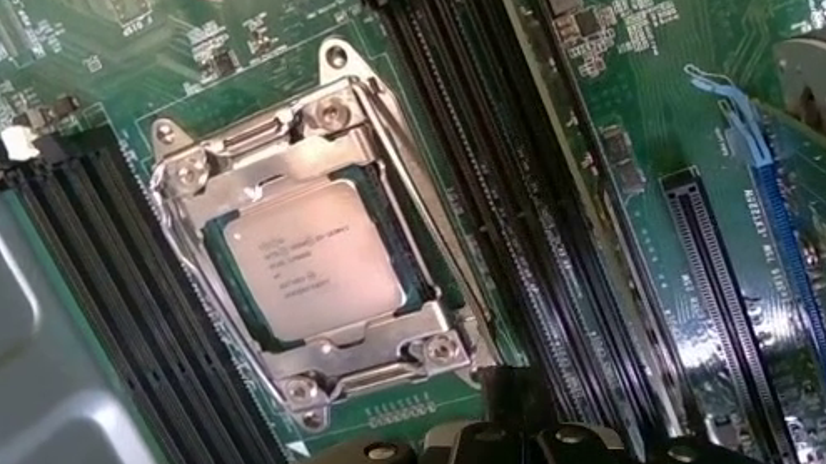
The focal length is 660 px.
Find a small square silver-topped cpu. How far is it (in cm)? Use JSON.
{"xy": [309, 254], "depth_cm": 17.6}
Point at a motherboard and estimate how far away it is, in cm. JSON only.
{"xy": [366, 90], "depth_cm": 16.5}
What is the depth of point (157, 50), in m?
0.177
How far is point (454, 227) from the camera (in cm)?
17.3
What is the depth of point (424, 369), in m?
0.182
